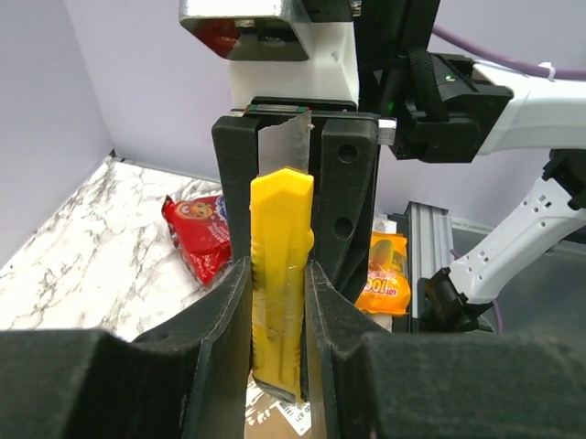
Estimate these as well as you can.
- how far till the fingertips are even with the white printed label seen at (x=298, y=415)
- 2cm
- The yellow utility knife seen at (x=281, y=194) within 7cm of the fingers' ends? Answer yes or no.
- Yes
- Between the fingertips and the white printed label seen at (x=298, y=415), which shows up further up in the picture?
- The fingertips
